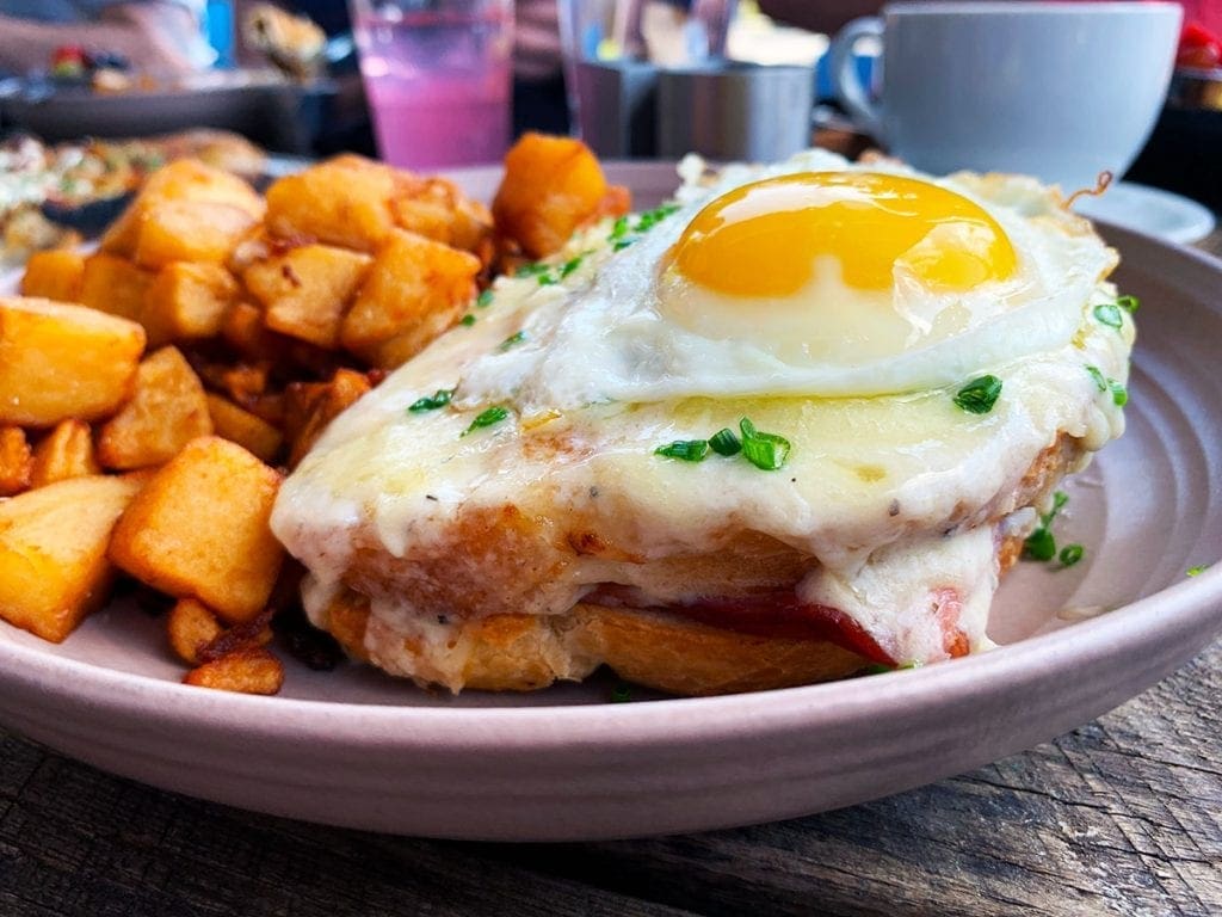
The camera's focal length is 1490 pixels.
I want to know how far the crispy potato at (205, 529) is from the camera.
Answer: Looks like 0.216 metres.
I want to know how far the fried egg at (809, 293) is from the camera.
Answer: Looks like 0.212 metres.
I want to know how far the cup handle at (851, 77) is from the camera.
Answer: Looks like 0.486 metres.
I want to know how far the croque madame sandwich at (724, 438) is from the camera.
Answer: Looks like 0.194 metres.
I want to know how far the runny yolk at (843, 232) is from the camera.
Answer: Looks like 0.220 metres.
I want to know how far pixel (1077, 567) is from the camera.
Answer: Looks like 0.227 metres.
